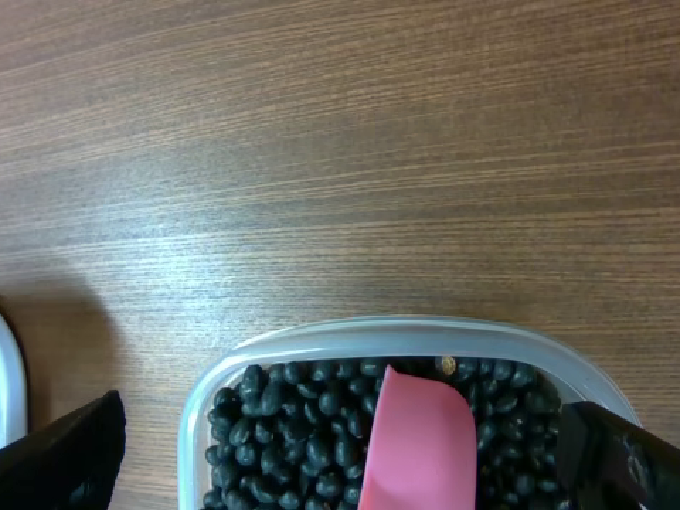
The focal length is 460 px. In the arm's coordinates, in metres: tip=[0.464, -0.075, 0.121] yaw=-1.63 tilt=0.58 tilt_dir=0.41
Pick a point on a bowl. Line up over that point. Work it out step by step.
Bowl: at (363, 337)
Going straight down, the gripper lands at: (407, 369)
Offset right in the picture: about -0.014 m
Offset up in the picture: about 0.012 m
Picture right, in the arm's axes = (cos(yaw), sin(yaw)) = (cos(-1.63), sin(-1.63)) = (-0.059, -0.998)
Picture up, in the arm's axes = (-sin(yaw), cos(yaw)) = (0.998, -0.059)
Move = offset right * picture right + offset up * picture up = -0.014 * (-0.059, -0.998) + 0.012 * (0.998, -0.059) = (0.013, 0.013) m
Target = tip + move = (0.464, -0.075) + (0.013, 0.013) = (0.477, -0.062) m
Distance to move = sqrt(0.013^2 + 0.013^2) = 0.018 m
Lined up before the move (within 0.02 m)? 0.018 < 0.02, so yes
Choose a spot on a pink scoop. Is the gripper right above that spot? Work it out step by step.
Pink scoop: at (420, 465)
Going straight down, the gripper lands at: (407, 369)
Offset right in the picture: about 0.008 m
Offset up in the picture: about -0.026 m
Picture right, in the arm's axes = (cos(yaw), sin(yaw)) = (cos(-1.63), sin(-1.63)) = (-0.059, -0.998)
Picture up, in the arm's axes = (-sin(yaw), cos(yaw)) = (0.998, -0.059)
Move = offset right * picture right + offset up * picture up = 0.008 * (-0.059, -0.998) + (-0.026) * (0.998, -0.059) = (-0.026, -0.006) m
Target = tip + move = (0.464, -0.075) + (-0.026, -0.006) = (0.438, -0.081) m
Distance to move = sqrt((-0.026)^2 + (-0.006)^2) = 0.027 m
Lined up (within 0.02 m)? 0.027 >= 0.02, so no
